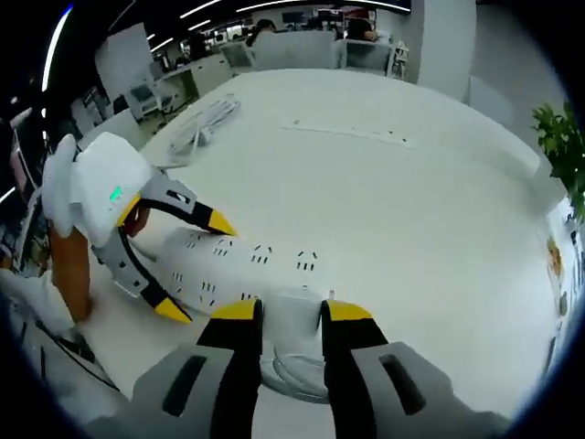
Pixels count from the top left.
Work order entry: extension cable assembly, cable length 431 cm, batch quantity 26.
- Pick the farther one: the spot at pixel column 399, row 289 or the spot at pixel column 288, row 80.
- the spot at pixel column 288, row 80
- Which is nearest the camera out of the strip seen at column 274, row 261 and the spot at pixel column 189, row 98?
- the strip seen at column 274, row 261
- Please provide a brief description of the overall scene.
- The photo shows a white table in an indoor workspace, viewed through a wide-angle camera. Two grippers with yellow-tipped fingers are visible, one of them beside a white power strip and the other holding a white object in the foreground. Desks and ceiling lights appear in the background, and a green plant stands at the right.
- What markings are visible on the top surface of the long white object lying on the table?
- Groups of small dark socket slots
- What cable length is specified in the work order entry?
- The specified cable length is 431 cm.
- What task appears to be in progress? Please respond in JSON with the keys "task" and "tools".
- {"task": "handling a white power strip and another white object on a table", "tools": "two grippers with yellow-tipped fingers"}
